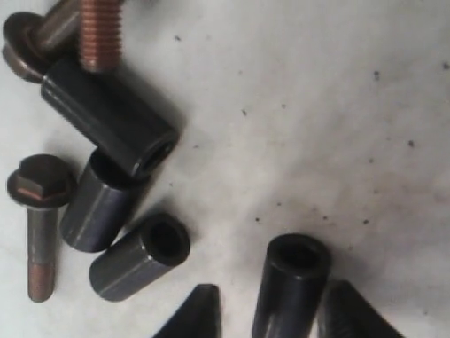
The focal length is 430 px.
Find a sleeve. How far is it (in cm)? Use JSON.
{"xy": [289, 295], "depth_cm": 11.5}
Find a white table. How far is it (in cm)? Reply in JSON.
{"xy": [429, 160], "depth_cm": 10.1}
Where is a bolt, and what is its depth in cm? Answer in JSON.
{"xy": [39, 223], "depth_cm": 15.3}
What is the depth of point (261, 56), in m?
0.106
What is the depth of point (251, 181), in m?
0.123
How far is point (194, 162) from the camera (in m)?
0.128
